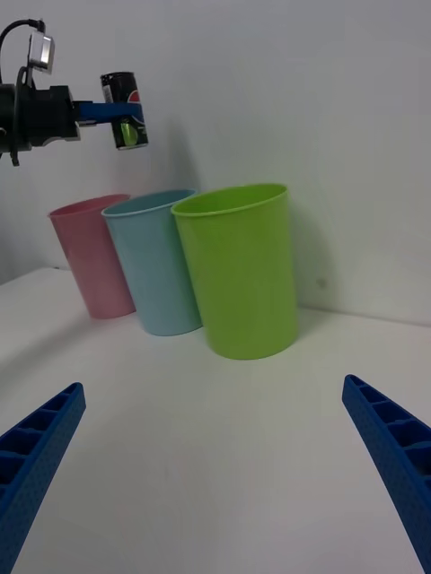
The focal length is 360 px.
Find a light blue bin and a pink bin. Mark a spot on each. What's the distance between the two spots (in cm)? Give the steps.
Light blue bin: at (154, 260), depth ≈ 53.9 cm
Pink bin: at (90, 255), depth ≈ 63.5 cm
Offset across the image ≈ 13.3 cm
Depth offset = 63.5 − 53.9 = 9.6 cm
Straight-line distance = √(offset across the image² + depth offset²) = √(13.3² + 9.6²) = 16.4 cm
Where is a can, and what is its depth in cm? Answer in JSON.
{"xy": [120, 89], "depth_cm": 50.8}
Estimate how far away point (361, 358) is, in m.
0.47
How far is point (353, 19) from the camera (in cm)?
39.7
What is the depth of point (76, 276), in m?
0.68
